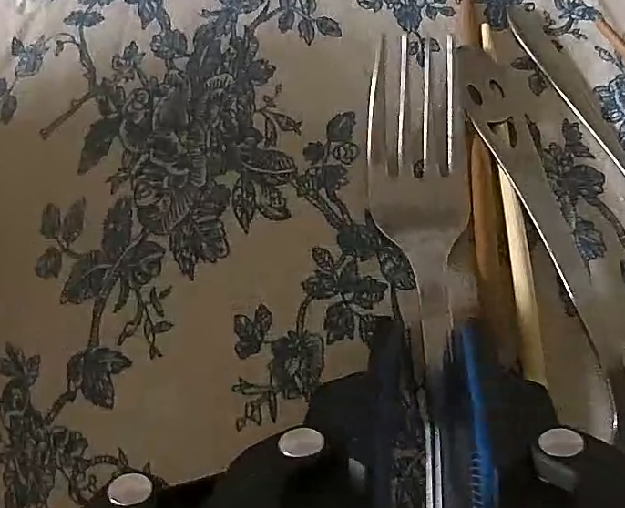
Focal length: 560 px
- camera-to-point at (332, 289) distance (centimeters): 13.7
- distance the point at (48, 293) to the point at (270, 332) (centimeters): 6.2
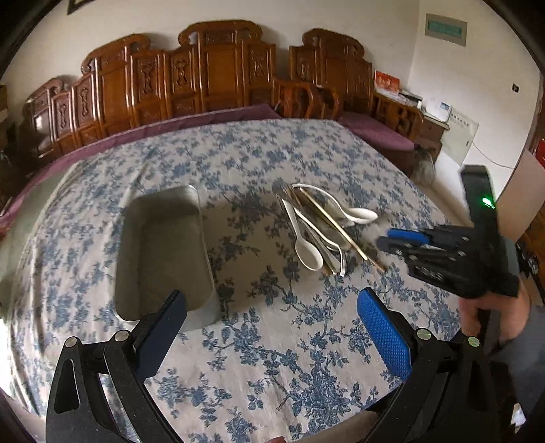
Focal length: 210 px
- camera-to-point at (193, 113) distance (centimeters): 108.6
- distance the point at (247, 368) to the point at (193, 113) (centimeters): 133.5
